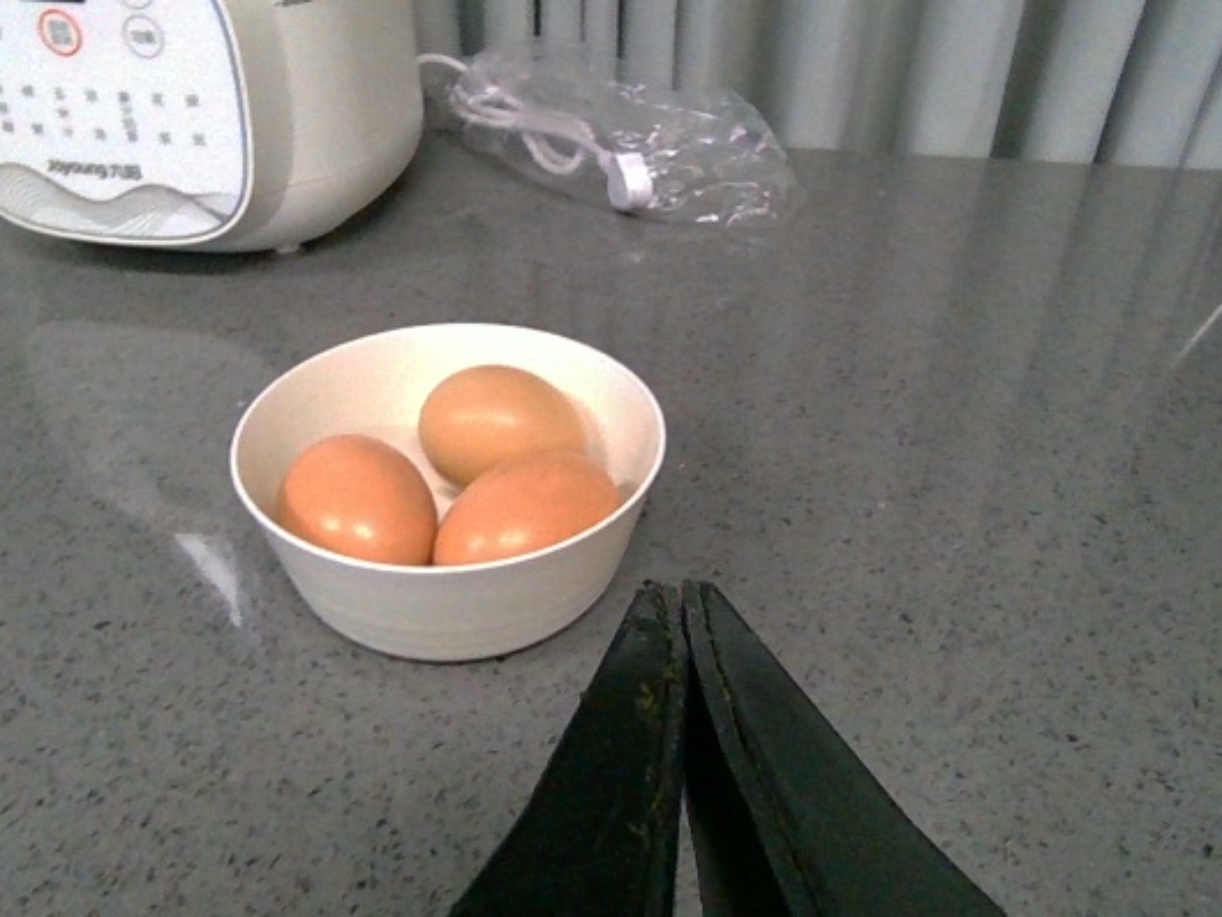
(1) Does dragging the egg at (x=356, y=500) leftward take it away from the middle of the image?
Solution: Yes.
(2) Suppose the egg at (x=356, y=500) gets flicked horizontally so it crosses the whole picture before leaving. Does it go left or right?
Solution: Right.
